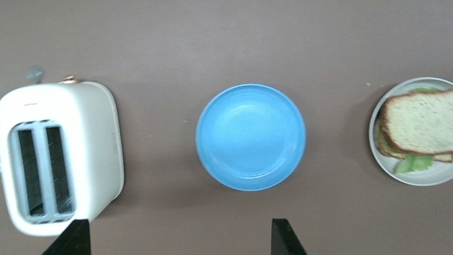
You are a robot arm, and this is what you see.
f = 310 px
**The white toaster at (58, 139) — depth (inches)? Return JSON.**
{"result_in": 18.1}

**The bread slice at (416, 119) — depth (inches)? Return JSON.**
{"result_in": 20.8}

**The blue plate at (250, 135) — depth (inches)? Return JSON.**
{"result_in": 23.0}

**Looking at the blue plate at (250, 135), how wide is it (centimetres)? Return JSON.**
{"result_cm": 20.2}

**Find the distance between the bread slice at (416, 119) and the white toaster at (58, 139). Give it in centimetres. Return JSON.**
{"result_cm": 59.3}

